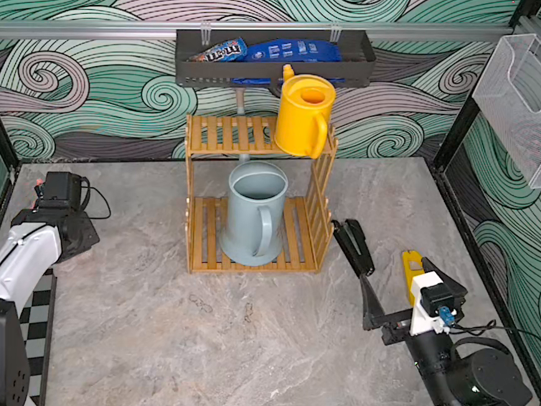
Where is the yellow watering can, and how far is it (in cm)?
(301, 129), 79.2 cm
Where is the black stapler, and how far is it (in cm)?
(351, 238), 105.4 cm
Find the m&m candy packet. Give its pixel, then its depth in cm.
(235, 51), 93.2 cm
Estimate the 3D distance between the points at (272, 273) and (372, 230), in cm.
28.0
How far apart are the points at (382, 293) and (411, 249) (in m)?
0.15
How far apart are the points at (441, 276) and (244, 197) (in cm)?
35.8
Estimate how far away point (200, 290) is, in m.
0.99
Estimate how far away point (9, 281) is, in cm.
51.8
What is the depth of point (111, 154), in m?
1.25
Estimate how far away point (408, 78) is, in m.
1.08
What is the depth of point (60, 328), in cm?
92.9
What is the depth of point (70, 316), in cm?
94.6
